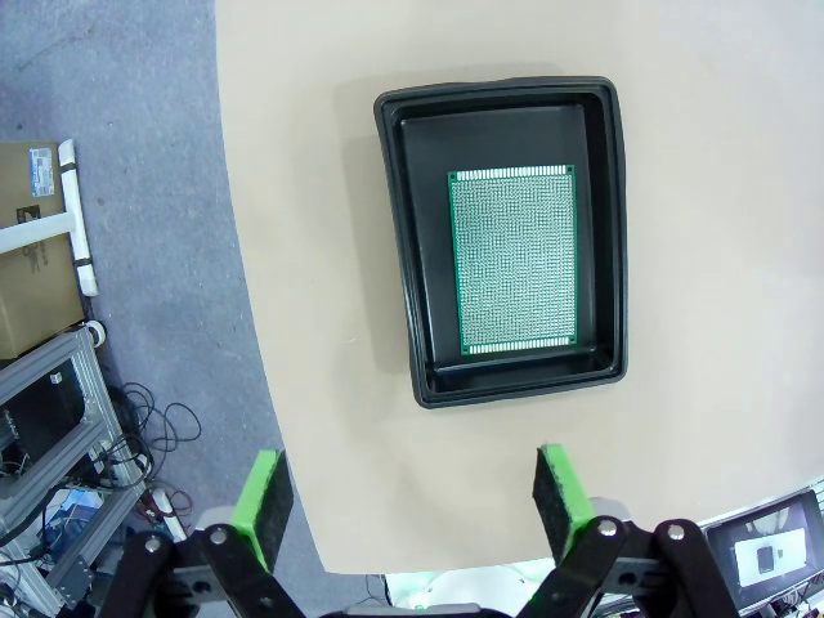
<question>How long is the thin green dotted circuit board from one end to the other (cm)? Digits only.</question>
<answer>11.9</answer>
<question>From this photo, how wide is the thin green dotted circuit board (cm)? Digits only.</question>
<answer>7.9</answer>
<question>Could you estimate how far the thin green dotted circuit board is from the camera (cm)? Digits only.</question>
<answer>27.9</answer>
